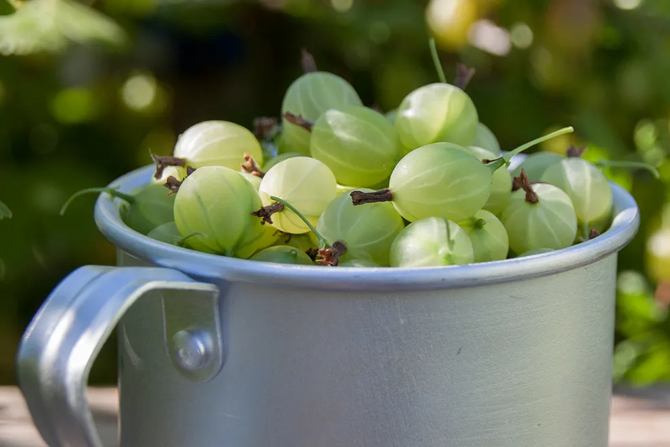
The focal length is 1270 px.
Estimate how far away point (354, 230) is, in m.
0.213
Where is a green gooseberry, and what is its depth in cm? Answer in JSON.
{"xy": [220, 213], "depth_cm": 21.0}
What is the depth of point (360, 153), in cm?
22.8
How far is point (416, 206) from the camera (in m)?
0.216
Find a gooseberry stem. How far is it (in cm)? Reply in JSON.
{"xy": [524, 147], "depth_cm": 23.2}
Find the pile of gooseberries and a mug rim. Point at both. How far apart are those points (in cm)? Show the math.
Pile of gooseberries: pixel (366, 184), depth ≈ 23.5 cm
Mug rim: pixel (358, 275), depth ≈ 19.4 cm
Gap across the image ≈ 1.5 cm
Depth gap = 23.5 - 19.4 = 4.1 cm
Distance = sqrt(gap across the image^2 + depth gap^2) = sqrt(1.5^2 + 4.1^2) = 4.4 cm
